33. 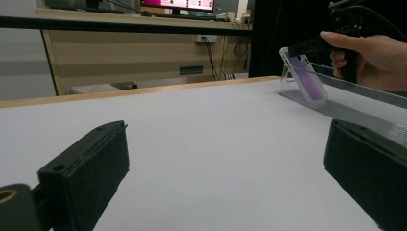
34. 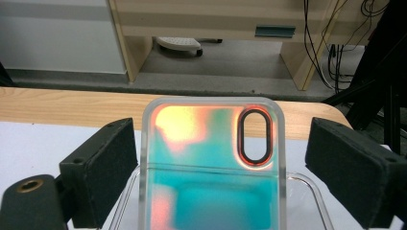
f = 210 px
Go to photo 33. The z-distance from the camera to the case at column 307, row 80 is 439 mm.
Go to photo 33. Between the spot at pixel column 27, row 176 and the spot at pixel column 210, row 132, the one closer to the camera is the spot at pixel column 27, row 176.
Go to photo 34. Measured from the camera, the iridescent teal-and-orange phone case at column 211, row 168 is 93 mm away.
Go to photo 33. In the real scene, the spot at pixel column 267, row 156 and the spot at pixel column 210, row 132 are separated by 89 mm, point to point.
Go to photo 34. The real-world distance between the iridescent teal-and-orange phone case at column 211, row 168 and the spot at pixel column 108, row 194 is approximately 42 mm.
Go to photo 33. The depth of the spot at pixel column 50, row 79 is 1200 mm.
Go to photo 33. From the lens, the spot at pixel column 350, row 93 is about 374 mm away.
